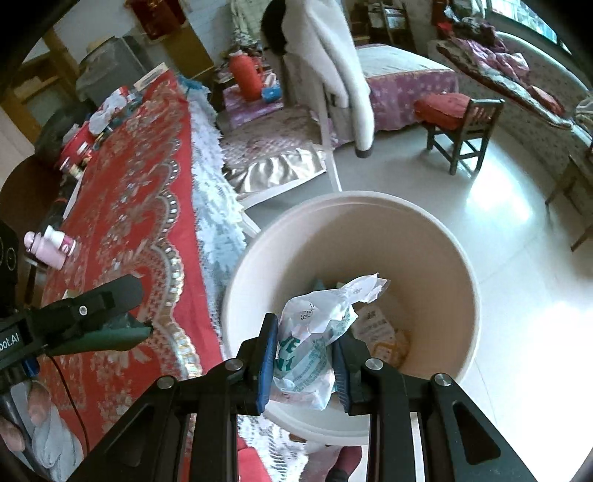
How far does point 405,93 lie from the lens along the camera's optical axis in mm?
974

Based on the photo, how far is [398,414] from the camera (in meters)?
0.052

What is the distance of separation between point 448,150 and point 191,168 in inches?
53.86

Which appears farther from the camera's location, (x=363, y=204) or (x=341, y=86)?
(x=341, y=86)

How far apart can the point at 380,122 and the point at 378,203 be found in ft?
4.166

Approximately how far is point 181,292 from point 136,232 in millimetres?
158

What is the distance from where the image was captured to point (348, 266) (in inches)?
14.59

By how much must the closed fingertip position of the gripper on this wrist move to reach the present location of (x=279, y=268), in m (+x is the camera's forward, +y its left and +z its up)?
(0.182, 0.027, 0.030)

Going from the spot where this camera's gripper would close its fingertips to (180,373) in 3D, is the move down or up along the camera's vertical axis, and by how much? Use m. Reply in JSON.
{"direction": "down", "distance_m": 0.064}

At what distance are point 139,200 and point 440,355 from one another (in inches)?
19.77

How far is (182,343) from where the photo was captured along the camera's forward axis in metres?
0.190

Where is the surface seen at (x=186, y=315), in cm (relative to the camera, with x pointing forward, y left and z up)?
(20.8, 11.2, -5.2)

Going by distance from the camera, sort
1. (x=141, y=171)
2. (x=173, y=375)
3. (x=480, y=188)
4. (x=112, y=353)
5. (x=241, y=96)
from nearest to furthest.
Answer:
(x=173, y=375) < (x=112, y=353) < (x=141, y=171) < (x=480, y=188) < (x=241, y=96)

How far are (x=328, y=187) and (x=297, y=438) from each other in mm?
1106

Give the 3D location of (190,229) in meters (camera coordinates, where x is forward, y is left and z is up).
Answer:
(0.274, 0.140, 0.044)

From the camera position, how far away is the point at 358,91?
455 millimetres

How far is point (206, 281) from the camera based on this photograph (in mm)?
252

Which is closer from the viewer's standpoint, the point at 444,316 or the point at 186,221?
the point at 444,316

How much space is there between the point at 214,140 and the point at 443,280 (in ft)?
2.392

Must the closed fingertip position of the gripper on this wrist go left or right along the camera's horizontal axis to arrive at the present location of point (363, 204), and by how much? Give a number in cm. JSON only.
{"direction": "right", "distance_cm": 7.4}

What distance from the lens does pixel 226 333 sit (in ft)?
0.730

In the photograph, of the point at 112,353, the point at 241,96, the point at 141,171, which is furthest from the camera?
the point at 241,96

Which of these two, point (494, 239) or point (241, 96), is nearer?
point (494, 239)

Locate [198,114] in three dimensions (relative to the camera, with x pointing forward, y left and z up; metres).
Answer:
(0.552, 0.310, 0.464)

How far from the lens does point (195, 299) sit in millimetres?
223

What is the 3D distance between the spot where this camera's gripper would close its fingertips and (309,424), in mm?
121

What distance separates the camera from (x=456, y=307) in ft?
0.642
